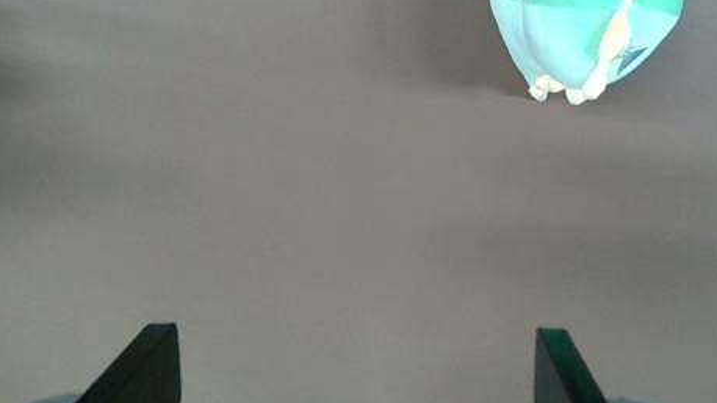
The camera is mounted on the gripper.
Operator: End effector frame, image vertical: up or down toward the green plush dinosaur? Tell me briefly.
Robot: Move the hand up.
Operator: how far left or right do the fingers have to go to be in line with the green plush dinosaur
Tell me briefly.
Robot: Just about 12.6 centimetres right.
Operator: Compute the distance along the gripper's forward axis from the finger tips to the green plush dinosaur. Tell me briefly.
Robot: 22.6 centimetres forward.
